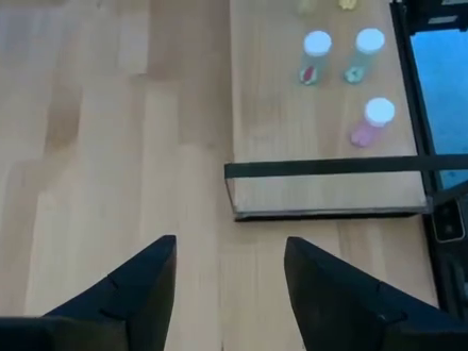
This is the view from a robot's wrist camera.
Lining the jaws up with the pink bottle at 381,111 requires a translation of 6.2 inches to the right and 0.8 inches up.
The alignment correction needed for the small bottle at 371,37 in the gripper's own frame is 6.3 inches to the right and 3.4 inches up.
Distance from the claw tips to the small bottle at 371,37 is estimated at 13.1 inches.
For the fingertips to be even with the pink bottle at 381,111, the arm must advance 9.1 inches.
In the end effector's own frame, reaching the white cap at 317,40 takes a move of 4.2 inches to the right, 3.3 inches up and 11.2 inches forward.
